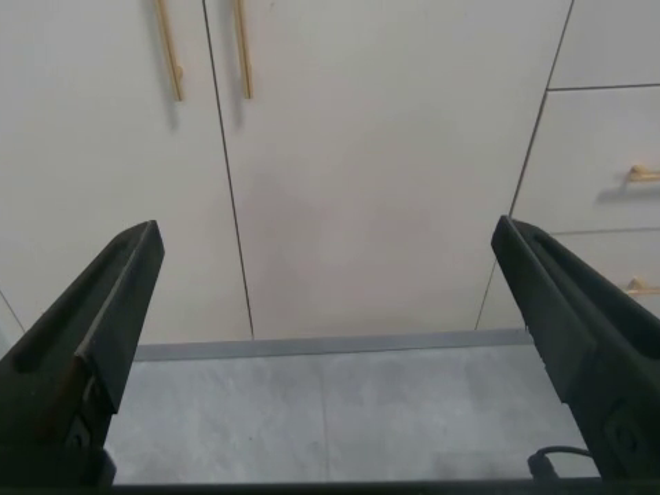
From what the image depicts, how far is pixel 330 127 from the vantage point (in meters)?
0.588

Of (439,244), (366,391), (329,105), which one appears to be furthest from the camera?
(366,391)

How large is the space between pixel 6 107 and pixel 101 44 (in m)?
0.155

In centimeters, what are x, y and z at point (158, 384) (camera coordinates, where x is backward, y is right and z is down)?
(-86.7, -34.3, 27.3)

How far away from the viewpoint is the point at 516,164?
0.649 m

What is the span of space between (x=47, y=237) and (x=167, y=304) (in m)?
0.213

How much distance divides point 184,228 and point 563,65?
54.7 centimetres

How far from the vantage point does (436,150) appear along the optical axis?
0.623 meters

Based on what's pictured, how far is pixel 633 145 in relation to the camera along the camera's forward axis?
65.1 cm

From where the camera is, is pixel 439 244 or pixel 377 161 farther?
pixel 439 244

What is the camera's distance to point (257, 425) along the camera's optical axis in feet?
2.656

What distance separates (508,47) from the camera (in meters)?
0.551

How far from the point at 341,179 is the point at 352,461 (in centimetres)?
47.8

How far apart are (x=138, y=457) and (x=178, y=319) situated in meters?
0.251

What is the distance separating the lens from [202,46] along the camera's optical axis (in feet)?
1.676

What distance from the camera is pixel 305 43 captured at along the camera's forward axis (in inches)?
20.54

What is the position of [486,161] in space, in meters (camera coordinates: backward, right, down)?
(-0.641, 0.214, -0.119)

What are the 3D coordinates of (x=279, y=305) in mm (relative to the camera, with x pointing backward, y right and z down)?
(-774, -90, 101)

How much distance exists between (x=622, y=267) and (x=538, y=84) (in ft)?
1.291

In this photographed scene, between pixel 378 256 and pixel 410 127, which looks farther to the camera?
pixel 378 256

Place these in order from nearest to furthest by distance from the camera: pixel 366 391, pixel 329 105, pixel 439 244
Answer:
1. pixel 329 105
2. pixel 439 244
3. pixel 366 391

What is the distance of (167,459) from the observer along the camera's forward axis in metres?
0.755

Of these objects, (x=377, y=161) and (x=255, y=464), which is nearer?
(x=377, y=161)
